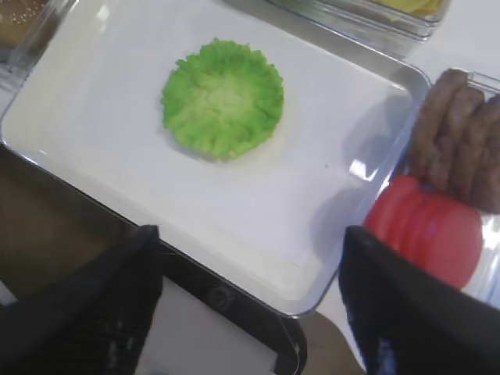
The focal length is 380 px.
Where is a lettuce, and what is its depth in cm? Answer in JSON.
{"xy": [223, 101], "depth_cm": 36.9}
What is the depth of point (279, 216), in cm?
36.6
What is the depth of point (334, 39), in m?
0.37
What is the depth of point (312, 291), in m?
0.34
